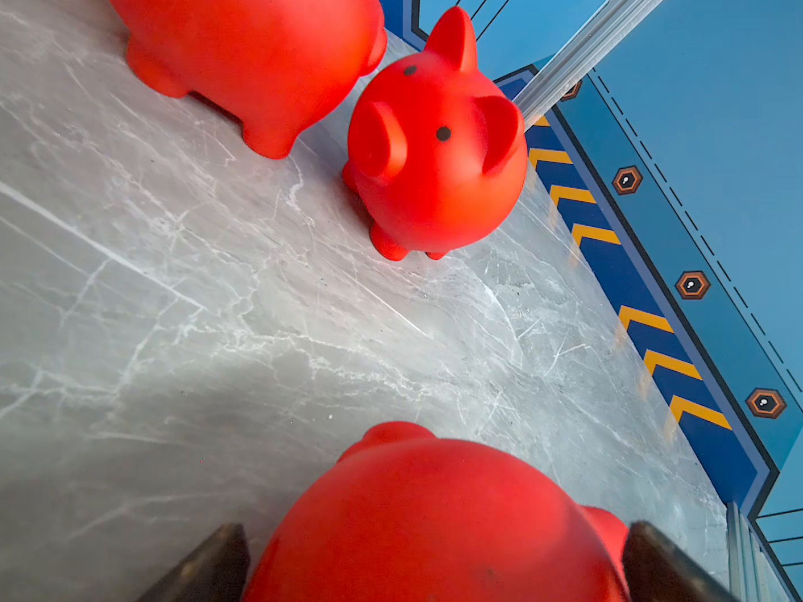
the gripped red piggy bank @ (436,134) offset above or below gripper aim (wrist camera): 8.3 cm up.
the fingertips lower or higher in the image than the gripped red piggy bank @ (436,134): Lower.
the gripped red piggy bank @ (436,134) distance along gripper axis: 13.9 cm.
